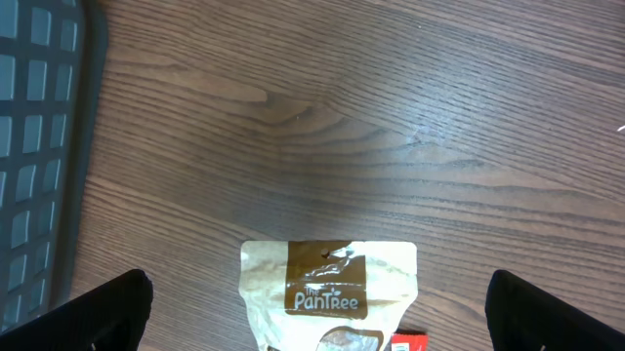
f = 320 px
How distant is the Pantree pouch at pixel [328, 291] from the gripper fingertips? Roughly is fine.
My estimate: 7 in.
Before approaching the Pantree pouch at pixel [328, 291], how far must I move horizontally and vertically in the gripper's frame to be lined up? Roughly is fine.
Move 1 in to the right and 5 in down.
